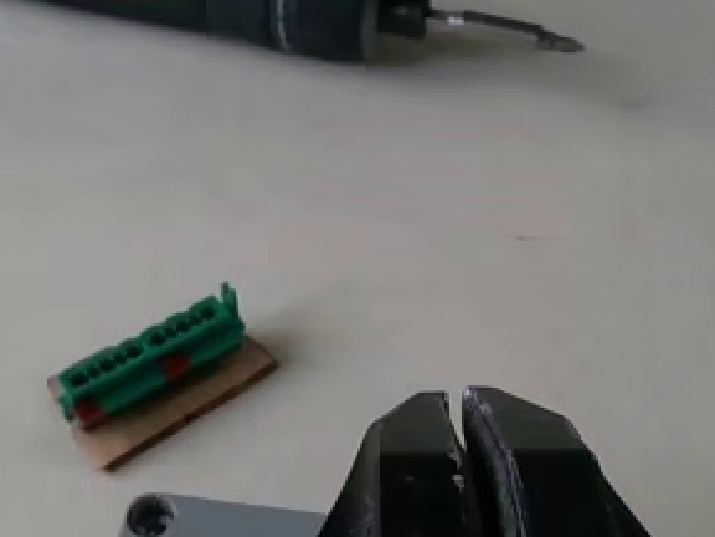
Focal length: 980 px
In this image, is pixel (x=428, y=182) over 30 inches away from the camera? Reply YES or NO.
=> NO
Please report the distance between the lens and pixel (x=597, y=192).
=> Roughly 11.6 inches
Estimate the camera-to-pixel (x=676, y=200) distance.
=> Roughly 11.5 inches
